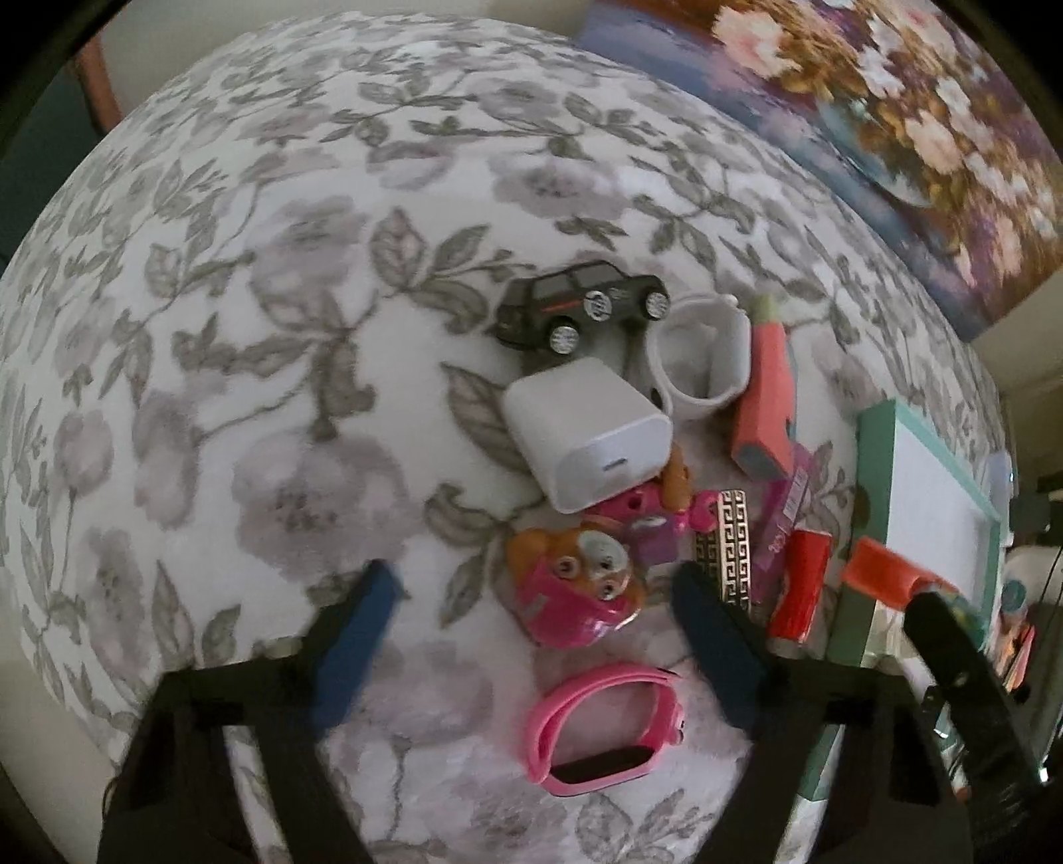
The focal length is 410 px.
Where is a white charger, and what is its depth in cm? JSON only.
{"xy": [592, 439], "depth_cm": 11.1}
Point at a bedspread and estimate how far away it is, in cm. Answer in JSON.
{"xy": [252, 379], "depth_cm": 13.7}
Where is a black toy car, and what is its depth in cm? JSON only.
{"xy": [548, 310], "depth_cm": 13.1}
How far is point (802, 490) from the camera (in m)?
0.160
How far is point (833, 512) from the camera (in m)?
0.174
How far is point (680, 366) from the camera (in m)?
0.172
